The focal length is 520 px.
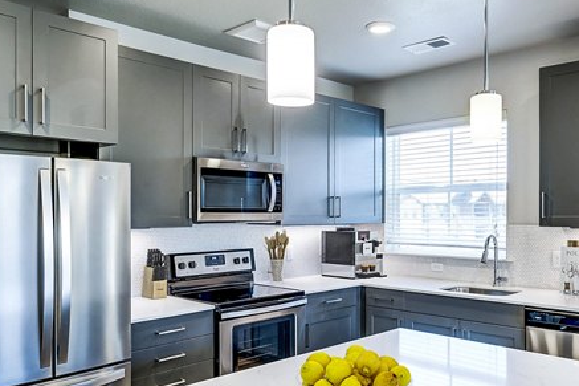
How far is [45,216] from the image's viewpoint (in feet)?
7.75

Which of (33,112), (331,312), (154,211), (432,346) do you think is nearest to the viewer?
(432,346)

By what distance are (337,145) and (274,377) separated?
9.09 ft

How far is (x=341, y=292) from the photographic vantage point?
3924 mm

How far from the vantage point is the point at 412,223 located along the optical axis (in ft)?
15.0

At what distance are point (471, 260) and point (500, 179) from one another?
26.5 inches

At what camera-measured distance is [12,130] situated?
254 centimetres

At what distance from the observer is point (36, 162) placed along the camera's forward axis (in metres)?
2.37

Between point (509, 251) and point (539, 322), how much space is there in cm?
84

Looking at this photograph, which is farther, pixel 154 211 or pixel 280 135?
pixel 280 135

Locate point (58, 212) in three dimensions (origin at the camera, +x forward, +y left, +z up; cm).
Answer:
(240, 103, -9)

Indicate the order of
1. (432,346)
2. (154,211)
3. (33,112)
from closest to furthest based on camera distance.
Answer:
(432,346) < (33,112) < (154,211)

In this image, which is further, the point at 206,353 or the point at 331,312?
the point at 331,312

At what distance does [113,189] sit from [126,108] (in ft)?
2.13

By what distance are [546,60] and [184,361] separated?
10.4 feet

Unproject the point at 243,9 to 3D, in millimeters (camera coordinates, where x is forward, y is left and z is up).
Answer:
(3124, 268, 1072)

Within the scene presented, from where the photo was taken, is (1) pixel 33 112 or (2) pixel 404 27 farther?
(2) pixel 404 27

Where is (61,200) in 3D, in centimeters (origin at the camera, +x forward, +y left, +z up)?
(241, 102, -4)

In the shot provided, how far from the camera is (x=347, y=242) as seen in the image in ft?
14.2

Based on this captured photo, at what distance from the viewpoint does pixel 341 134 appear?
4324mm

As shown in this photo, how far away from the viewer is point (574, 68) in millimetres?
3247

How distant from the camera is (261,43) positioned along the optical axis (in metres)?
3.69

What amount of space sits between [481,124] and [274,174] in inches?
79.8
